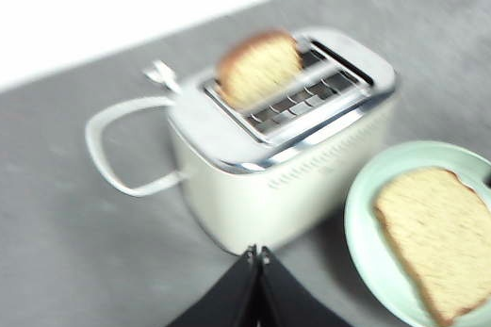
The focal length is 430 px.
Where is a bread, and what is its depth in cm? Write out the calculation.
Pixel: (450, 244)
Edge pixels: (411, 172), (488, 297)
Span in pixels = √((488 - 411)² + (297 - 172)²) = 147 px
Actual span ≈ 14.8 cm
Depth = focal length · actual span / span in pixels = 430 · 14.8 / 147 = 43.3 cm
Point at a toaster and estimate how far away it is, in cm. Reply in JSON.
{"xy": [266, 169], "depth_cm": 40.3}
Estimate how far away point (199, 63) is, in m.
0.798
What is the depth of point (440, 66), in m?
0.791
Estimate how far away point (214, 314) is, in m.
0.088
